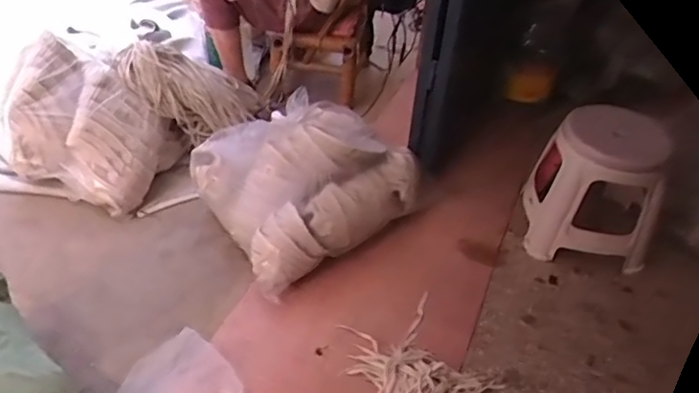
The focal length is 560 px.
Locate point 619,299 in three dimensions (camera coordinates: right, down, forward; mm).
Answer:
(629, 240, 1311)

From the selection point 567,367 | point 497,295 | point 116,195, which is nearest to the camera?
point 567,367

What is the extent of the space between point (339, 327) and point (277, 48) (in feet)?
3.431

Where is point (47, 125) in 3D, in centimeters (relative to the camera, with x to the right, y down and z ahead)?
(-78.5, -18.5, 146.0)

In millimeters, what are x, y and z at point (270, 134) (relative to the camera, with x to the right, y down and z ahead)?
(-209, -164, 1489)

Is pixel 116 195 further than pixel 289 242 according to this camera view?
Yes

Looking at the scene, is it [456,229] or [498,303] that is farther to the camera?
[456,229]

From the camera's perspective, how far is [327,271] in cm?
126.4

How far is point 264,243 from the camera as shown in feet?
4.024

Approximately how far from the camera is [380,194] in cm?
139.6

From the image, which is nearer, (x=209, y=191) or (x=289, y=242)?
(x=289, y=242)

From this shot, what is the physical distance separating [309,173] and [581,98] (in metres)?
1.128

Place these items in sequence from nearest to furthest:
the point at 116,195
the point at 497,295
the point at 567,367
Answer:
the point at 567,367 < the point at 497,295 < the point at 116,195

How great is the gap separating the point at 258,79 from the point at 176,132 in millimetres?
678

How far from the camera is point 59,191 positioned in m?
1.472

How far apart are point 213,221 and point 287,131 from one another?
0.301 meters

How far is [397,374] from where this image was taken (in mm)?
1111

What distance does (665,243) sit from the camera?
146.8 cm

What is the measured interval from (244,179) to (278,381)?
19.61 inches

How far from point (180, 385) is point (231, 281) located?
32.7 centimetres

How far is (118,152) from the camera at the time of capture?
1.439 m

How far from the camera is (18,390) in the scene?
0.793 meters

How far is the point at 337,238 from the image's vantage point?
1274 mm
